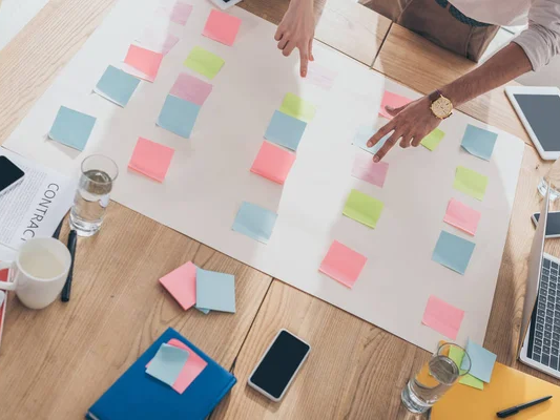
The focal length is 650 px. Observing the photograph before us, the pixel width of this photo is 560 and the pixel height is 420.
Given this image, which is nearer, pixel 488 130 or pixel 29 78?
pixel 29 78

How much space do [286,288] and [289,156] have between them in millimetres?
325

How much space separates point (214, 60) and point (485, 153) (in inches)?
28.4

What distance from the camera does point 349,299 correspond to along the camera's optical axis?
4.29 feet

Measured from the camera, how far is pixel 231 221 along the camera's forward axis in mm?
1322

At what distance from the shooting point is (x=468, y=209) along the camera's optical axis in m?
1.53

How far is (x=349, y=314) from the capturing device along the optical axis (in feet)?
4.25

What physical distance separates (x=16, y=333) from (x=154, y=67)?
0.69 metres

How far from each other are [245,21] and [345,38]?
0.27m

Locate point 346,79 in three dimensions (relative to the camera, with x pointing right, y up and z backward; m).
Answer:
(0.17, 0.33, -1.66)

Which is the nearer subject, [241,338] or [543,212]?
[241,338]

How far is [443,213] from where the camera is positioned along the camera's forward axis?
151cm

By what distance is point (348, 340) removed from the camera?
1264mm

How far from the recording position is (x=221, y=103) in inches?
58.4

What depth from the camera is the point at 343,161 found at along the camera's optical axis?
1.51 meters

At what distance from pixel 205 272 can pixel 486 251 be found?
0.66 m

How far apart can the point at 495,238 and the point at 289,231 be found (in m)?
0.51

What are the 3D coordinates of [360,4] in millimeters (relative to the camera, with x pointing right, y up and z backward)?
(229, 582, -1841)

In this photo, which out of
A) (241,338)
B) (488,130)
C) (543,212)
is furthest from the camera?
(488,130)

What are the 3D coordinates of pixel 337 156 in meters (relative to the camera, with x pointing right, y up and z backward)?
(0.13, 0.12, -1.51)

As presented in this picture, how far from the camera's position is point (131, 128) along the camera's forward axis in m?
1.37

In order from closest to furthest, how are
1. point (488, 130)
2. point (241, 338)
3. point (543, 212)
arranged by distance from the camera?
point (241, 338) < point (543, 212) < point (488, 130)

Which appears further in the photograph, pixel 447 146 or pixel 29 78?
pixel 447 146
